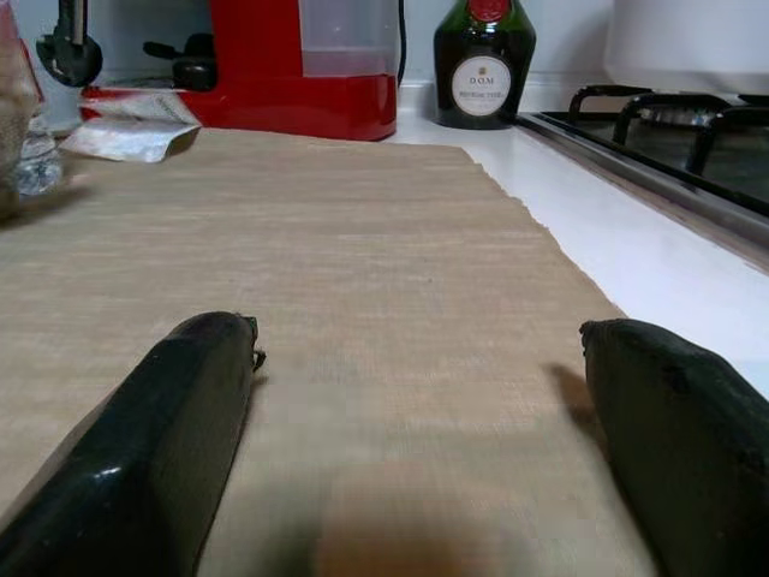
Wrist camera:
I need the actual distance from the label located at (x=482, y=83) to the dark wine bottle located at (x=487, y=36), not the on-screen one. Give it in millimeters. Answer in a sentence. The real-world distance between the label located at (x=482, y=83) and the dark wine bottle located at (x=487, y=36) is approximately 40 millimetres.
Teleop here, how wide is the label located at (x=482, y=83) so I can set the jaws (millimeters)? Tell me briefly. Measured across, the label located at (x=482, y=83) comes to 56 millimetres.
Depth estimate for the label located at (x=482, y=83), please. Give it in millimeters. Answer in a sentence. Seen from the camera, the label located at (x=482, y=83) lies at a depth of 459 millimetres.
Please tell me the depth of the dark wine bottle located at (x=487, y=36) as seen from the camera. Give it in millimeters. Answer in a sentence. The dark wine bottle located at (x=487, y=36) lies at roughly 444 millimetres from the camera.
